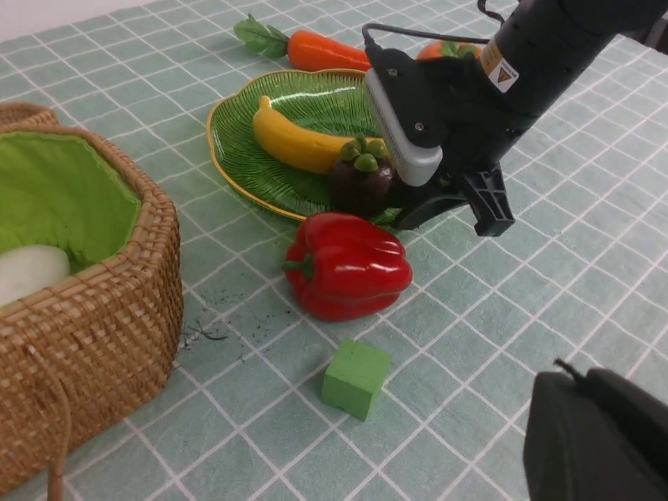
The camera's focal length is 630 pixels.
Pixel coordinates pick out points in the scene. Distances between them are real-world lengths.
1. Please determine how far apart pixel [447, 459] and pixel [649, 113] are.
Around 22.9 in.
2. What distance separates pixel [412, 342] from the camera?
Its depth is about 19.4 in.
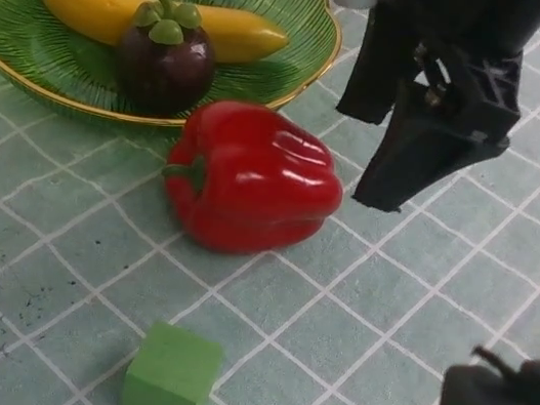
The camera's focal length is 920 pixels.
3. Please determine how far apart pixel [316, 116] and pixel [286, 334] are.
Around 7.2 in.
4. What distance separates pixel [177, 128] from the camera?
Its depth is about 23.1 in.
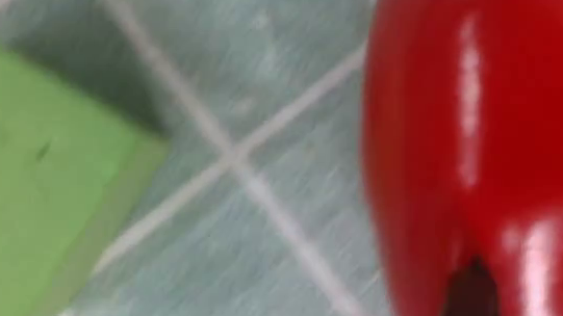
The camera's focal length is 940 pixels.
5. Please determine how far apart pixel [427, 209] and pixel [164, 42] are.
Around 2.9 in.
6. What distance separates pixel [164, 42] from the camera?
Its depth is about 7.1 in.
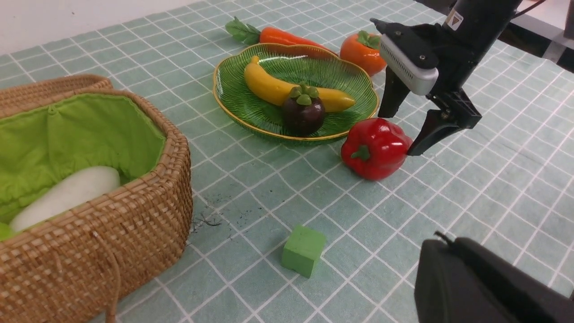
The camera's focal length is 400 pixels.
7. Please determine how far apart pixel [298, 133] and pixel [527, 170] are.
Around 13.8 in.
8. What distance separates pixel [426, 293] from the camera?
Its depth is about 4.2 in.
